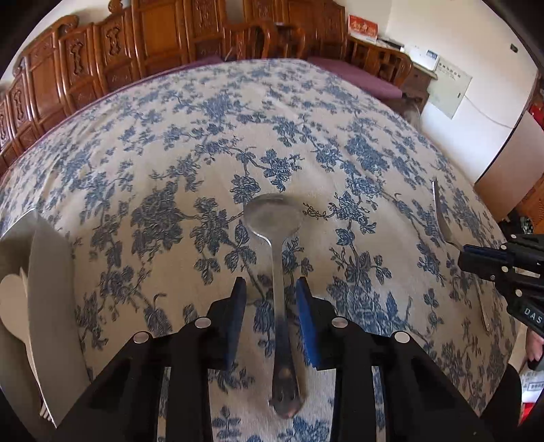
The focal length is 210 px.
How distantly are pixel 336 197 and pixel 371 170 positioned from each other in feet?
0.227

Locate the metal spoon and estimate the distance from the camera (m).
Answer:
(275, 224), 0.149 m

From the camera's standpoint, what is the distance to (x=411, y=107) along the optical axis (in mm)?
1092

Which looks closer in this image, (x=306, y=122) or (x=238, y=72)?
(x=306, y=122)

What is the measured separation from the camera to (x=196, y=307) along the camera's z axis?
0.396ft

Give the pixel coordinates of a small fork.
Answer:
(46, 413)

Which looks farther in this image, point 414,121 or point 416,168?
point 414,121

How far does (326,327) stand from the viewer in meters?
0.075

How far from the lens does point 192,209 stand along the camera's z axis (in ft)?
0.522

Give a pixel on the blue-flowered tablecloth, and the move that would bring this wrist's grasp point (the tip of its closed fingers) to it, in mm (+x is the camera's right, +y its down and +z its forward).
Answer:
[170, 153], offset (-108, -118, 64)

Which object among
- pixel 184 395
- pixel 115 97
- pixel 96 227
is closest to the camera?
pixel 184 395

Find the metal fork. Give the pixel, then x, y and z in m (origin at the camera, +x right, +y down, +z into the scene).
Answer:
(441, 221), at (0.148, -0.009, 0.138)

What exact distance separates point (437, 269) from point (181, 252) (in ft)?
0.713

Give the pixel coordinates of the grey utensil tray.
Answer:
(51, 306)

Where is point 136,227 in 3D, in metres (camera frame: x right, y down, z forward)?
(-0.111, -0.003, 0.146)

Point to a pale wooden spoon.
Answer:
(12, 289)

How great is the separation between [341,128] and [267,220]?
0.186m

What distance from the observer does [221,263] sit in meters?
0.138

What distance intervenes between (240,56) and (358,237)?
914mm

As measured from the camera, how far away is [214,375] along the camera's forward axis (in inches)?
3.91

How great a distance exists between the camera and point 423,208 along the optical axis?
0.596ft

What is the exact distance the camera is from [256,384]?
0.324 feet

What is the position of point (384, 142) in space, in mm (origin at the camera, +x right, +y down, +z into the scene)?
(155, -122, 239)
